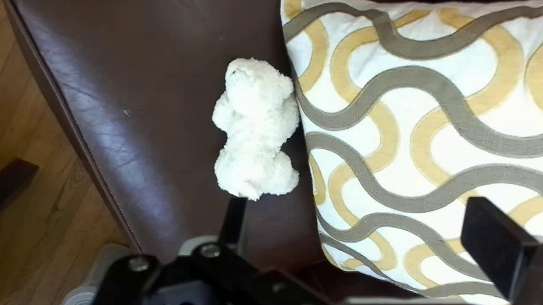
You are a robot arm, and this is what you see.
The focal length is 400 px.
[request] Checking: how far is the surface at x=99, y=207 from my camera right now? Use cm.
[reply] 101.9 centimeters
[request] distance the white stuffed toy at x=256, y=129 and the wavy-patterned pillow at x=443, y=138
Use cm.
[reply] 20.3 centimeters
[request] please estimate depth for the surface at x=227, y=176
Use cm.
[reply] 48.4 centimeters
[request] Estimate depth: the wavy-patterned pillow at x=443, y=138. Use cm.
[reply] 38.8 centimeters
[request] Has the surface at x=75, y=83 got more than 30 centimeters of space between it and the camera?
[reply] yes
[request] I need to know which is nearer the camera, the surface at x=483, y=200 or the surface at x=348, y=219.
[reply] the surface at x=483, y=200
